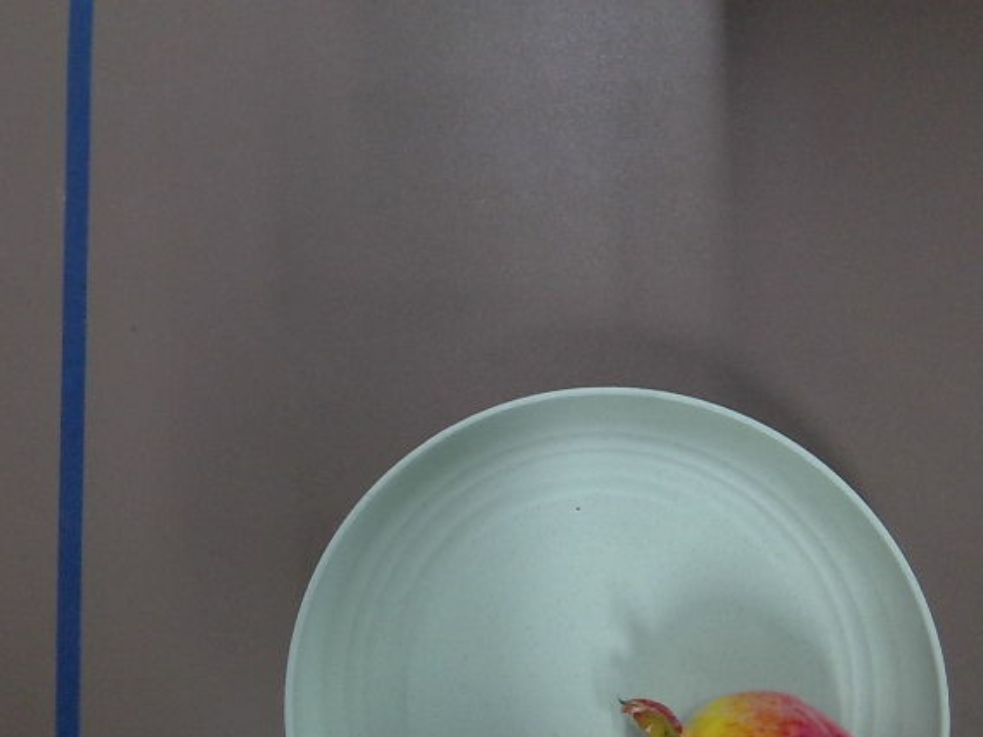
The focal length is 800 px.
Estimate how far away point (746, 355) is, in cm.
30.3
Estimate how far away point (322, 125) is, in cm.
31.3
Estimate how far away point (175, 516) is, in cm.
31.6
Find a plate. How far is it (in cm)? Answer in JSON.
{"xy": [582, 549], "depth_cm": 30.1}
